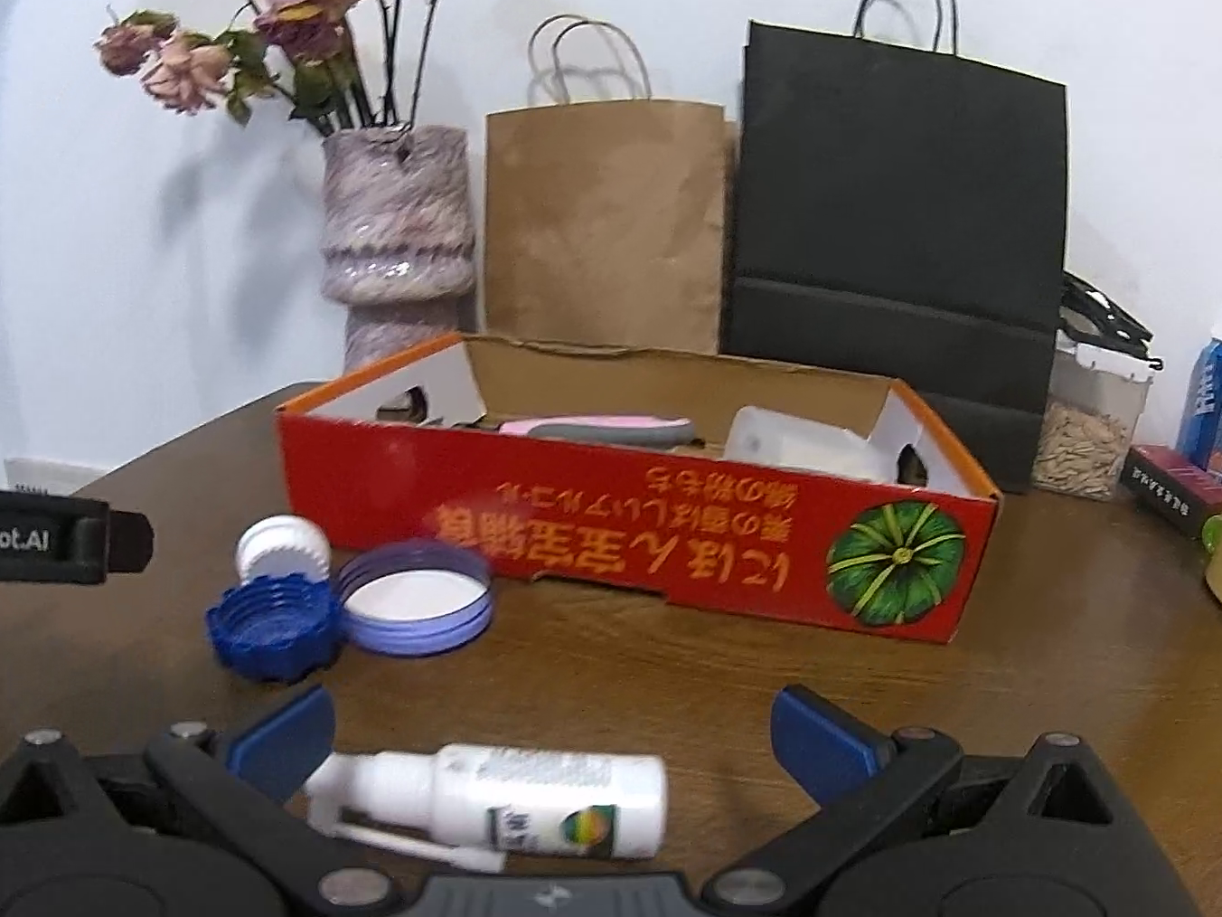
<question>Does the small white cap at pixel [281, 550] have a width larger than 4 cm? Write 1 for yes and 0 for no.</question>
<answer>0</answer>
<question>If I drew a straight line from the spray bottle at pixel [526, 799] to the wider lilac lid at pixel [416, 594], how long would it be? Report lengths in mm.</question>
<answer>It comes to 139 mm.</answer>
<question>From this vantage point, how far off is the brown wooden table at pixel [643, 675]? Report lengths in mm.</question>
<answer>Its depth is about 250 mm.</answer>
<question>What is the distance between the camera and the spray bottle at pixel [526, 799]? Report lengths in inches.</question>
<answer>The camera is 6.5 in from the spray bottle at pixel [526, 799].</answer>
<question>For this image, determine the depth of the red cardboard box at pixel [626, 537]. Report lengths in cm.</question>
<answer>Close to 28.3 cm.</answer>
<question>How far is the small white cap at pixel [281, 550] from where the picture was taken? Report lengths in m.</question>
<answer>Estimated at 0.264 m.</answer>
